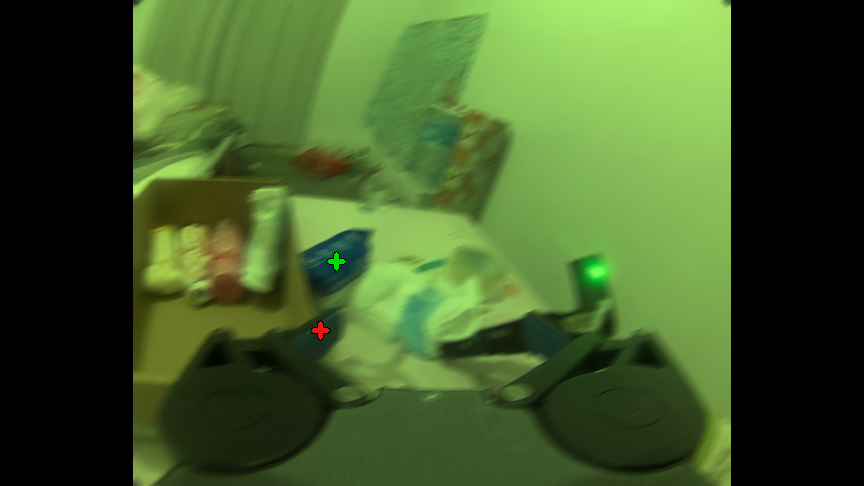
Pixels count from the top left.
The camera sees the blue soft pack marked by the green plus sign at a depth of 29.6 centimetres.
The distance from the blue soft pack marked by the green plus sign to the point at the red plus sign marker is 20.0 centimetres.
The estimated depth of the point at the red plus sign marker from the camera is 10.5 centimetres.
